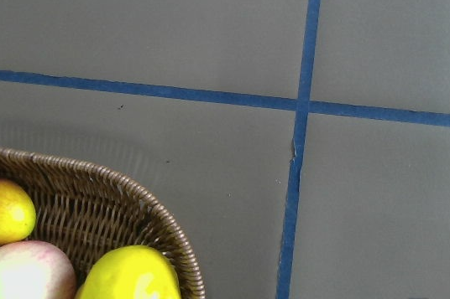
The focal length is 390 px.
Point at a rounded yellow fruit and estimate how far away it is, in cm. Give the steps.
Pixel: (136, 271)
Endpoints: (89, 272), (175, 272)
Size in pixels = 175 − 89 = 86 px
Real size ≈ 6.0 cm
Depth = focal length × real size / size in pixels = 390 × 6.0 / 86 = 27.2 cm
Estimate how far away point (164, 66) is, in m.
0.344
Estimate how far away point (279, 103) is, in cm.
32.8
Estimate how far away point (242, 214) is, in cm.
32.4
